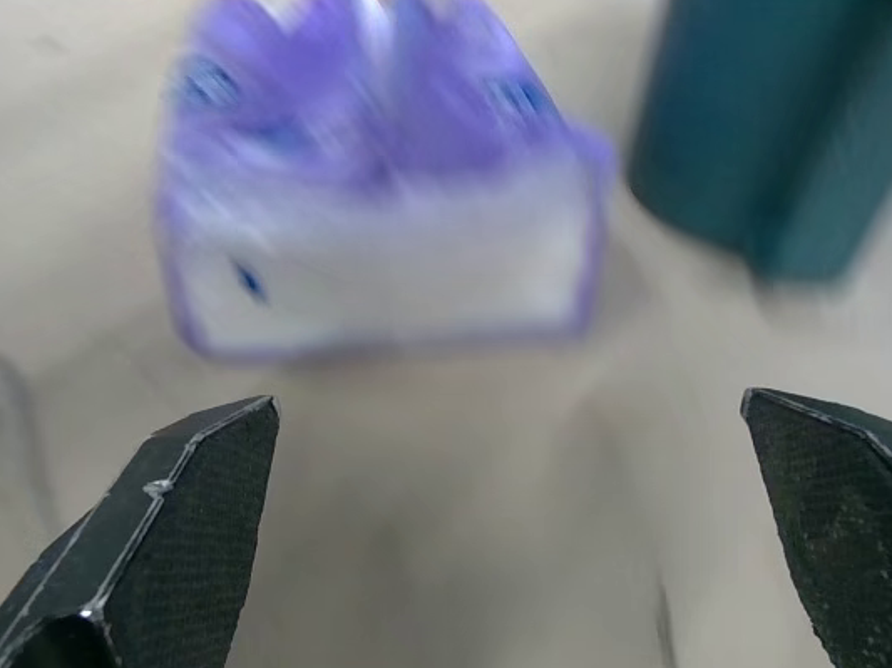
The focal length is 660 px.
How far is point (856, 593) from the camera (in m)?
0.07
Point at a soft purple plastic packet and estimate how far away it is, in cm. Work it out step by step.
Location: (375, 193)
Endpoints: (161, 151), (608, 151)
Size in the image = 608 − 161 = 447 px
True size ≈ 9.3 cm
Distance from the camera = focal length × true size / size in the image = 660 × 9.3 / 447 = 13.7 cm
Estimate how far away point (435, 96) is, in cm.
14.0
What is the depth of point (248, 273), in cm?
13.7
